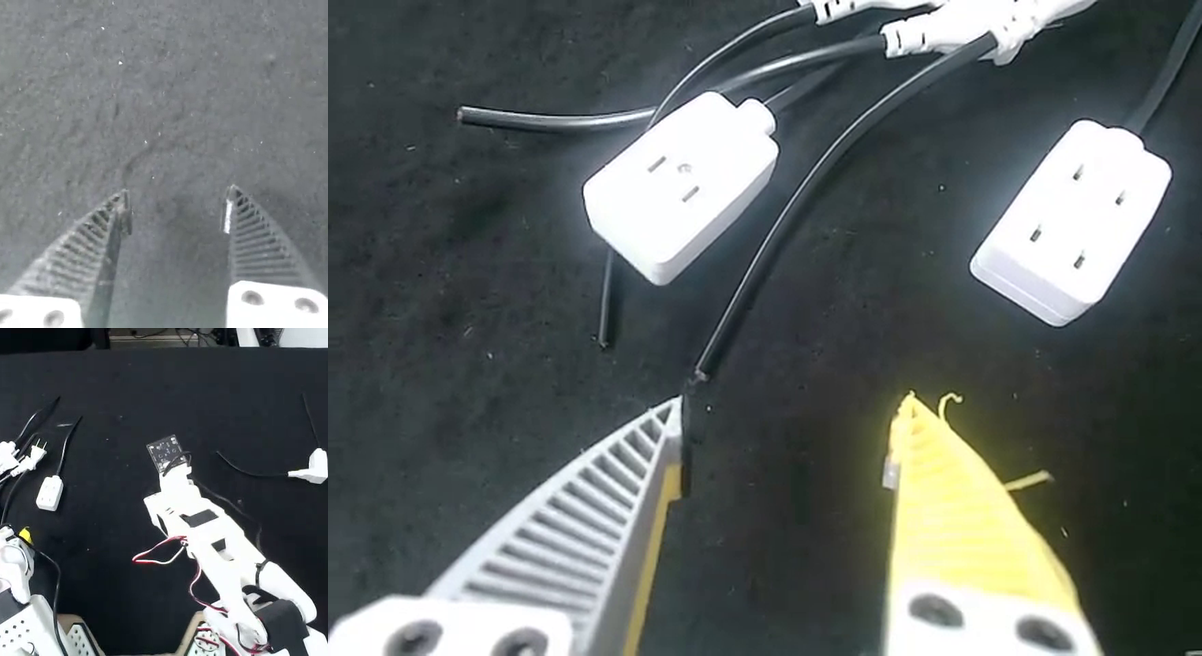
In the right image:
the two-outlet socket block at pixel (1072, 218) camera range:
5.9 inches.
the single-outlet socket at pixel (681, 184) camera range:
6.4 inches.
breadth of the two-outlet socket block at pixel (1072, 218):
1.1 inches.
